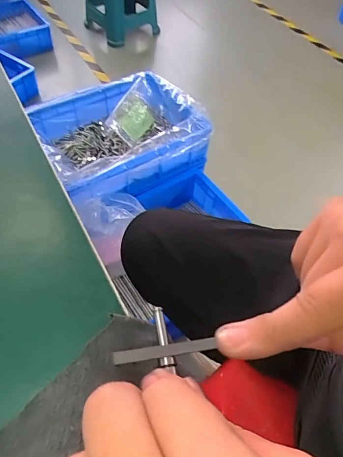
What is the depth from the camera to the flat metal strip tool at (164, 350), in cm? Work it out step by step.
Edge pixels: (112, 359), (217, 342)
Real size parallel to the image plane: about 4.5 cm
Size in the image = sqrt((217 - 112)^2 + (359 - 342)^2) = 106 px
Focal length: about 360 px
Distance from the camera = focal length * real size / size in the image = 360 * 4.5 / 106 = 15.3 cm
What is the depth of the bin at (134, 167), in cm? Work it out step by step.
Edge pixels: (51, 161), (205, 111)
Real size parallel to the image plane: about 41.5 cm
Size in the image = sqrt((205 - 51)^2 + (161 - 111)^2) = 162 px
Distance from the camera = focal length * real size / size in the image = 360 * 41.5 / 162 = 92.2 cm
